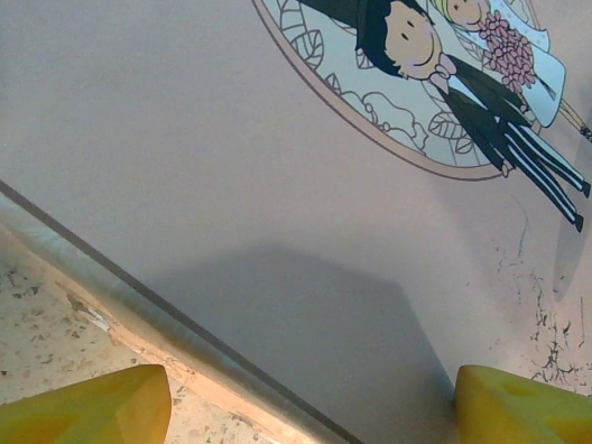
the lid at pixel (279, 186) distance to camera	0.088 meters
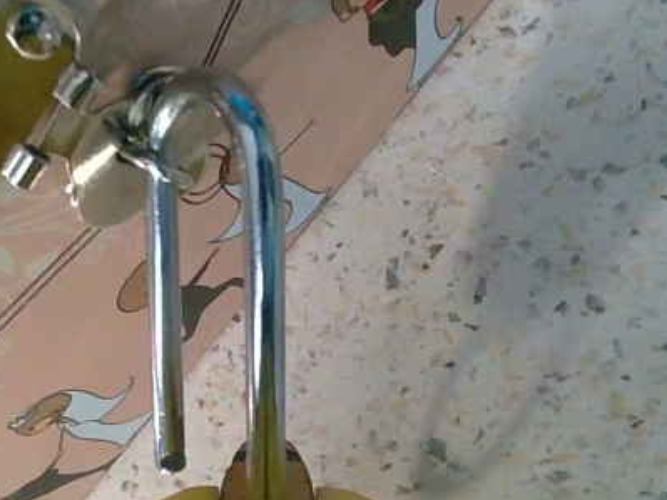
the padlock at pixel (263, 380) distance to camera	0.070 meters
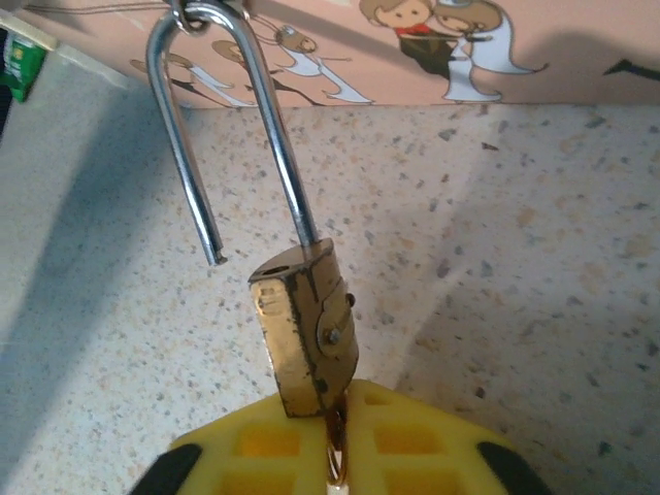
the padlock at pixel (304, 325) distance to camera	0.069 meters
